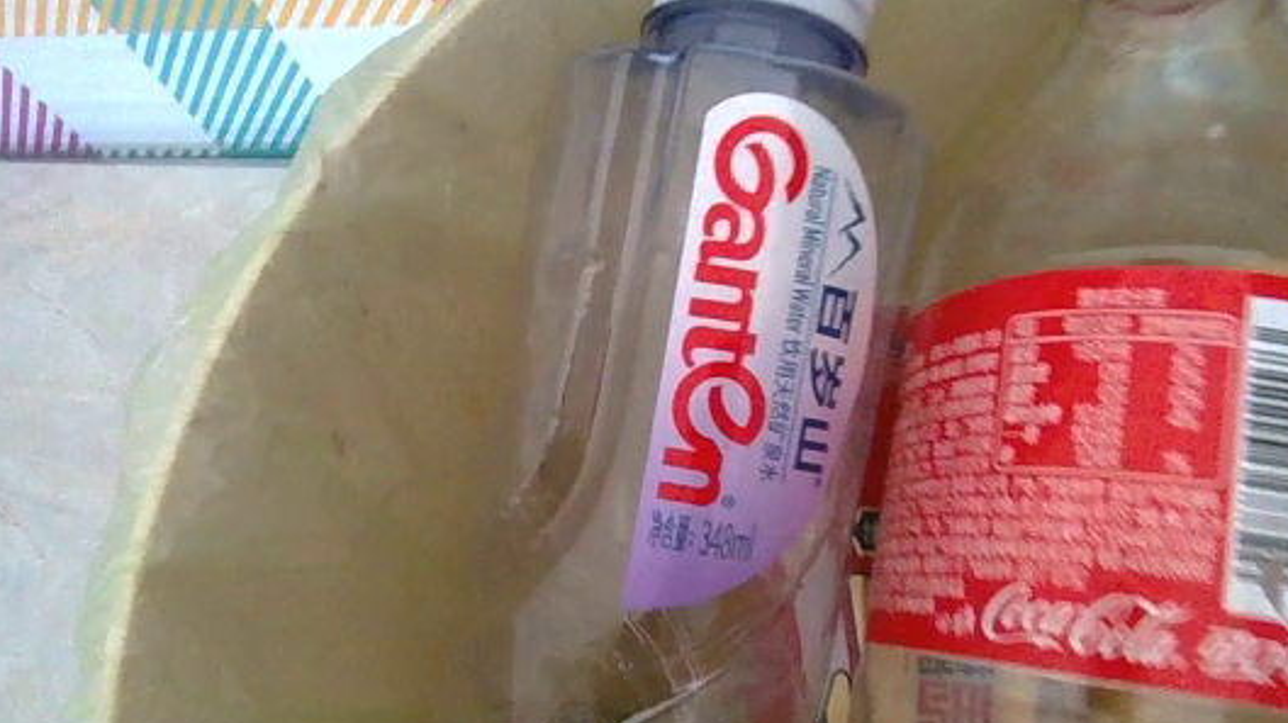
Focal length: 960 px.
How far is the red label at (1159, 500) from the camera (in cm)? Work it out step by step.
Physical size: about 4.6 cm
Opposite edges: (1135, 682), (1192, 269)
Apparent size = sqrt((1192 - 1135)^2 + (682 - 269)^2) = 417 px
Depth = focal length * physical size / apparent size = 960 * 4.6 / 417 = 10.6 cm
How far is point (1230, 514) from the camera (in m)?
0.099
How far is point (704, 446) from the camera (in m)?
0.116
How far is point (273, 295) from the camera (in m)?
0.132
